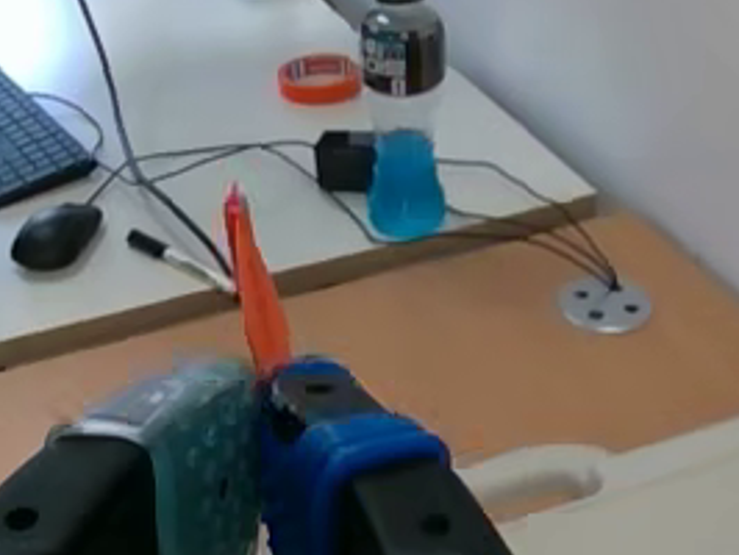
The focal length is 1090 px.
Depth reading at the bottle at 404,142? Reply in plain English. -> Somewhere near 95.1 centimeters.
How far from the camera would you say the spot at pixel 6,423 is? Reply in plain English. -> Somewhere near 79.7 centimeters.
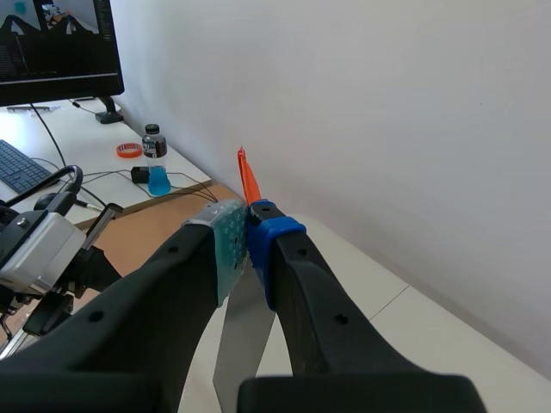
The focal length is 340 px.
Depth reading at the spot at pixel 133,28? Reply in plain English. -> Somewhere near 128.9 centimeters.
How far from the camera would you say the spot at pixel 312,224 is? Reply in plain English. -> Somewhere near 68.8 centimeters.
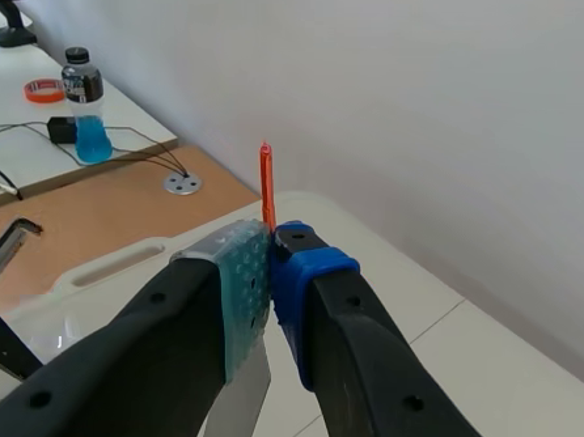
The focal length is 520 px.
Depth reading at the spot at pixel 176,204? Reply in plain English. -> Somewhere near 100.2 centimeters.
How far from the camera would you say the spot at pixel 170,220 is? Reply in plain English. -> Somewhere near 96.5 centimeters.
